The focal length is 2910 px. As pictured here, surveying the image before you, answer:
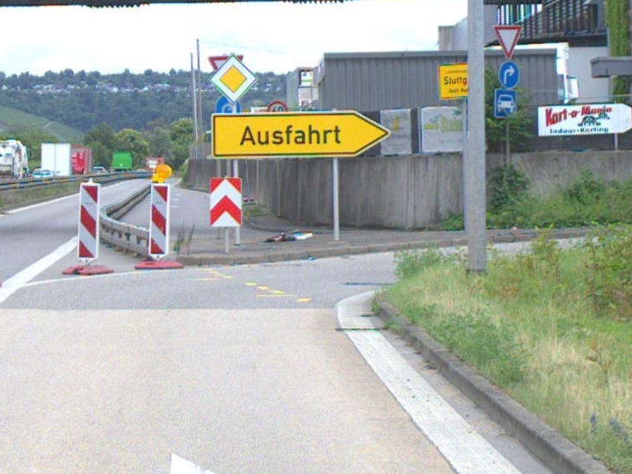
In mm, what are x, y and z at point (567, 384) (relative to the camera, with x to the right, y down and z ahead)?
(1510, 882, 17573)

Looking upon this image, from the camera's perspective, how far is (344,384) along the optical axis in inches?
799

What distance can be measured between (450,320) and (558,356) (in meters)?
5.86

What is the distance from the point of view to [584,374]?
18.2 meters

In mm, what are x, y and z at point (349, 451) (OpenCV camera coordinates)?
(184, 1153, 15798)

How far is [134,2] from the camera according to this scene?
70957 mm

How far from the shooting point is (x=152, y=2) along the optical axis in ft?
233

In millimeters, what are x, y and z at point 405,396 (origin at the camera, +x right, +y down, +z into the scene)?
(601, 1056, 19455)

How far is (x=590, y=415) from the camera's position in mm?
15994

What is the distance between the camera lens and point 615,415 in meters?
15.6

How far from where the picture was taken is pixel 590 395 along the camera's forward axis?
16621 millimetres

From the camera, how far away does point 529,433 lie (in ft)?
54.1

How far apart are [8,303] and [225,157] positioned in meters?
14.5

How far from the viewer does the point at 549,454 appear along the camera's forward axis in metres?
15.6
